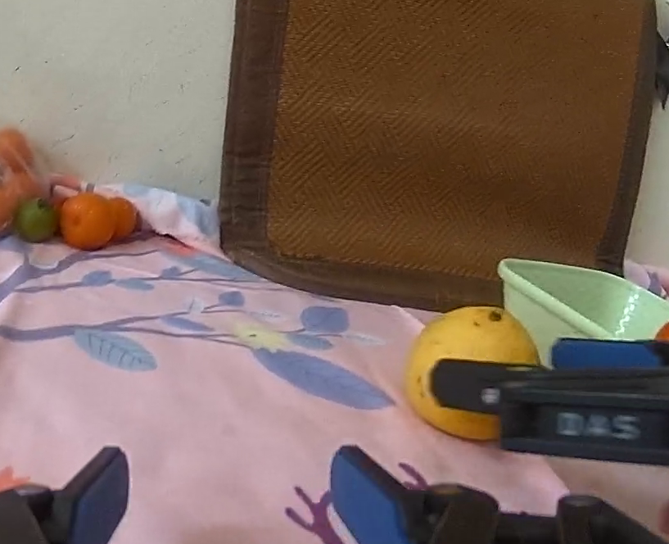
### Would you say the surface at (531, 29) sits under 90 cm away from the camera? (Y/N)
Y

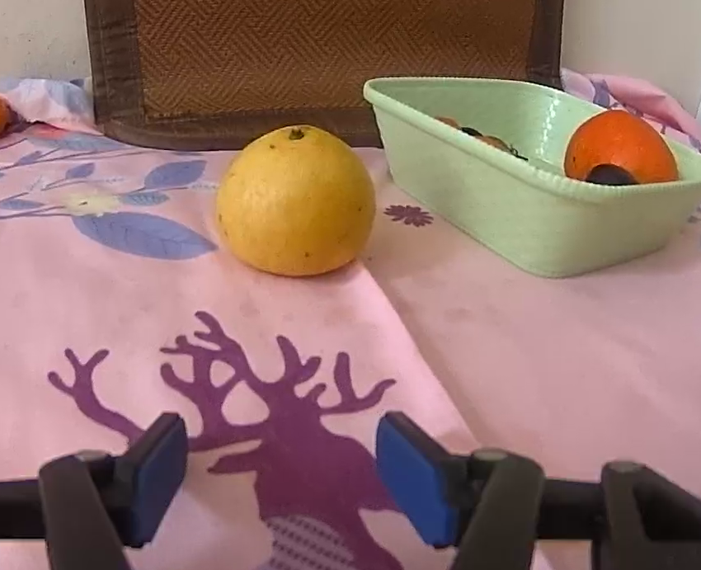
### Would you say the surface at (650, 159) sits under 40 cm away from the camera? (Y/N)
Y

